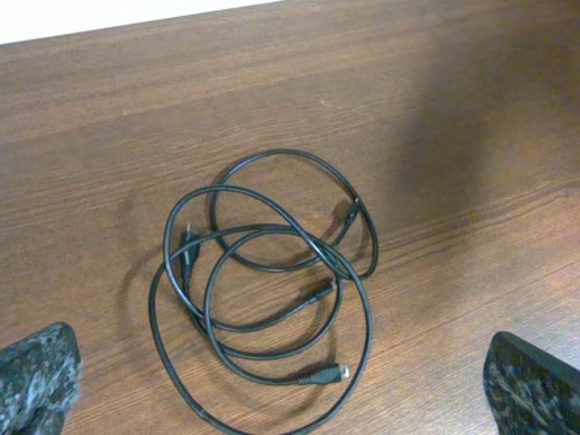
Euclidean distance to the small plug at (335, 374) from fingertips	30.6 centimetres
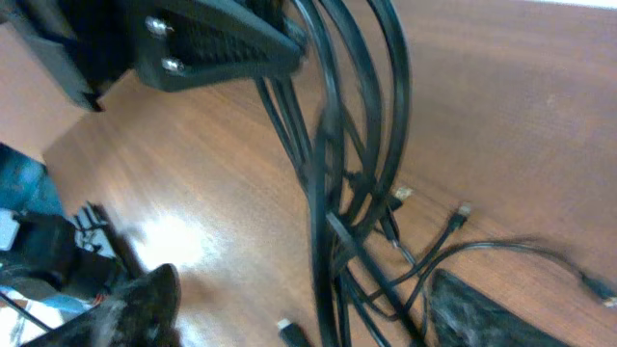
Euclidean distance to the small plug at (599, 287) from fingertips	33.2 centimetres
